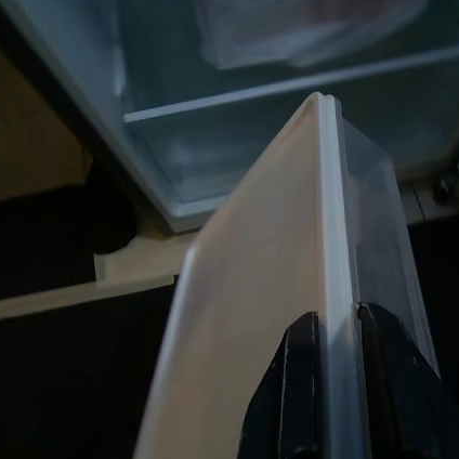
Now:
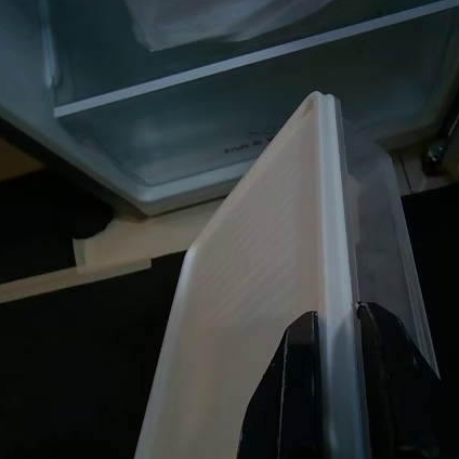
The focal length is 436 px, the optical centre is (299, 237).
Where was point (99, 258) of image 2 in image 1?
[120, 273]
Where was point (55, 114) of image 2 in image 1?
[125, 119]
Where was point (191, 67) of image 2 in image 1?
[252, 86]
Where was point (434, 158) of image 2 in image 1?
[446, 188]
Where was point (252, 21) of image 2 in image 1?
[312, 49]
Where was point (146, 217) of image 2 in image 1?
[172, 234]
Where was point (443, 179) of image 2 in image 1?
[453, 207]
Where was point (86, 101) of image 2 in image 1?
[155, 109]
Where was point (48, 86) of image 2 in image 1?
[117, 95]
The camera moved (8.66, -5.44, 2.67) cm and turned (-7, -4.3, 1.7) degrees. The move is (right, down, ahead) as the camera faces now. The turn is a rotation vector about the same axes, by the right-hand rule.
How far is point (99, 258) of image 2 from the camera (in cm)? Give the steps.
Same point in image 1: (120, 273)
Lens distortion: small
Corrected for the turn = (120, 273) rotated by (7, 4.3, -1.7) degrees = (158, 224)
Parallax in x = 158 - 99 = 59 px
Pixels from centre = 158 - 299 = -141 px
Depth = (focal length * move right - pixels from centre * move ahead) / parallax = (436 * 8.66 - (-141) * 2.67) / 59 = (3775.76 - (-376.47)) / 59 = 4152.23 / 59 = 70.4 cm
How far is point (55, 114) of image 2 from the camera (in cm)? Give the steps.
Same point in image 1: (125, 119)
Lens distortion: small
Corrected for the turn = (125, 119) rotated by (7, 4.3, -1.7) degrees = (152, 69)
Parallax in x = 152 - 55 = 97 px
Pixels from centre = 152 - 299 = -147 px
Depth = (focal length * move right - pixels from centre * move ahead) / parallax = (436 * 8.66 - (-147) * 2.67) / 97 = (3775.76 - (-392.49)) / 97 = 4168.25 / 97 = 43.0 cm
